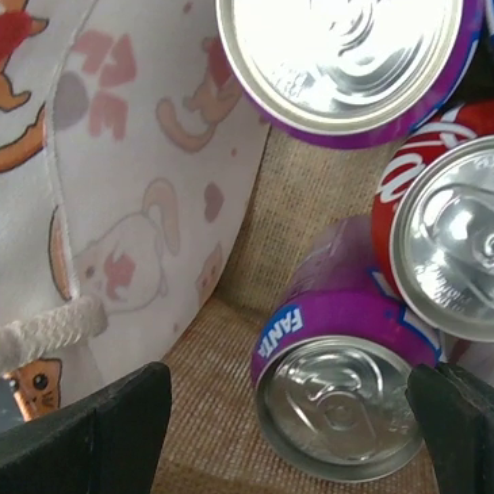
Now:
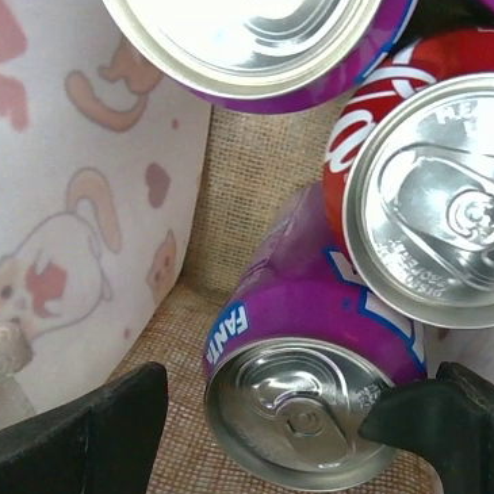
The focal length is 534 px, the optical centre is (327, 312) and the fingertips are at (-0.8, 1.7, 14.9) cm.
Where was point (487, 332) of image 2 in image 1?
out of view
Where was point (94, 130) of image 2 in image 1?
[171, 148]
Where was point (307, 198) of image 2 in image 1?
[345, 228]
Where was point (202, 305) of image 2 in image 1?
[234, 316]
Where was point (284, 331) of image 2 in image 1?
[335, 332]
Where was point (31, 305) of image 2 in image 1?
[105, 287]
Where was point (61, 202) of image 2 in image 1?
[138, 204]
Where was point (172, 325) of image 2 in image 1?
[209, 330]
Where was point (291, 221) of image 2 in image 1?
[334, 245]
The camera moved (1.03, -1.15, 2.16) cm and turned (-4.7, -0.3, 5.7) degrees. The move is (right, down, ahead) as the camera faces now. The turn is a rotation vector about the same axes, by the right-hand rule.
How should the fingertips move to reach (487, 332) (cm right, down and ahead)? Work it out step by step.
In image 1: out of view, so can't triangulate
Estimated depth ~ 18.3 cm
Right of the camera = (x - centre x) * depth / focal length = (487 - 327) * 18.3 / 534 = 5.5 cm
Down from the camera = (y - centre y) * depth / focal length = (332 - 312) * 18.3 / 534 = 0.7 cm
Offset = (right, down, depth) - fingertips = (5.5, 0.7, 18.3) - (-0.8, 1.7, 14.9) = (6.3, -1.0, 3.4) cm
Between the fingers? no
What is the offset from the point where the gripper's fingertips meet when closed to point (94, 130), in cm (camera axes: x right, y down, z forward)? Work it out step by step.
In image 1: (171, 148)
Lens distortion: small
Corrected for the turn = (171, 148) rotated by (4.7, 0.3, -5.7) degrees = (152, 116)
Shift in x = 152 - 94 = 58 px
Pixels from centre = 152 - 327 = -175 px
Depth = (focal length * move right - pixels from centre * move ahead) / shift = (534 * 1.03 - (-175) * 2.16) / 58 = (550.02 - (-378)) / 58 = 928.02 / 58 = 16.0 cm
Right of the camera = (x - centre x) * depth / focal length = (94 - 327) * 16.0 / 534 = -7.0 cm
Down from the camera = (y - centre y) * depth / focal length = (130 - 312) * 16.0 / 534 = -5.5 cm
Offset = (right, down, depth) - fingertips = (-7.0, -5.5, 16.0) - (-0.8, 1.7, 14.9) = (-6.2, -7.2, 1.1) cm
Between the fingers? no
